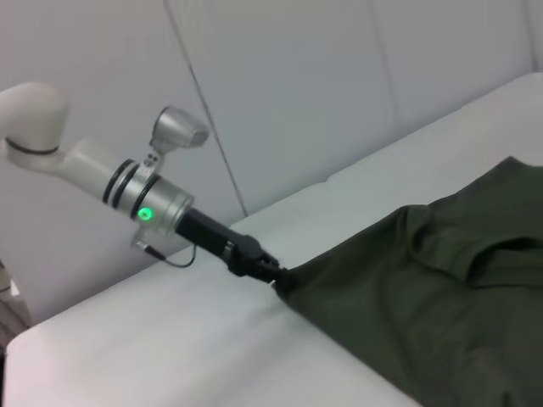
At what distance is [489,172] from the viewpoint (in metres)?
0.720

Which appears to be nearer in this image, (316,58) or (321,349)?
(321,349)

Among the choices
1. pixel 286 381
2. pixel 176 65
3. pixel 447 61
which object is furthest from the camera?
pixel 447 61

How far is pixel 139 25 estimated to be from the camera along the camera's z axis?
2.660 ft

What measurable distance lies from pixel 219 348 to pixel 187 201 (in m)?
0.161

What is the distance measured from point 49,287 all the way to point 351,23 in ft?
2.332

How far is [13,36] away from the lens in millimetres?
737

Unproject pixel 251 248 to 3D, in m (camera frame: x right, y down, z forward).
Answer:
(-0.027, 0.047, 0.555)

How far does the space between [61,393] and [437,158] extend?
0.654m

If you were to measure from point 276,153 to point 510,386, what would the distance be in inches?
25.64

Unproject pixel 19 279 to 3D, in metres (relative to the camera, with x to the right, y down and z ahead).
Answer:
(-0.403, 0.117, 0.817)

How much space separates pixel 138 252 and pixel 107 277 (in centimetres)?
6.5

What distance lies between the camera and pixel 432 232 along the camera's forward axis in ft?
1.901

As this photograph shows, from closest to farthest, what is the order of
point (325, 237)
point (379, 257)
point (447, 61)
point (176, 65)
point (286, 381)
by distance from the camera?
point (286, 381) → point (379, 257) → point (325, 237) → point (176, 65) → point (447, 61)

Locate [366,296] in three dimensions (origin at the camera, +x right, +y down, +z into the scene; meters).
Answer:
(0.093, 0.094, 0.531)

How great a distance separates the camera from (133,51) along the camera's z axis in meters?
0.813

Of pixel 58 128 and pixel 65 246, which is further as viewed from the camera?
pixel 65 246

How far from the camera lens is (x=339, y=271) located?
1.968 feet

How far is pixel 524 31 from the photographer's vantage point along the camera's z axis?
3.779 ft

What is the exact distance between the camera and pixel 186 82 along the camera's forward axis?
2.820 feet

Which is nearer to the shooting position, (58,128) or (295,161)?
(58,128)

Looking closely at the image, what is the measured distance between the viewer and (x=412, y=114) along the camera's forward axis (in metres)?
1.075

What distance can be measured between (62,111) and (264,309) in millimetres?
300
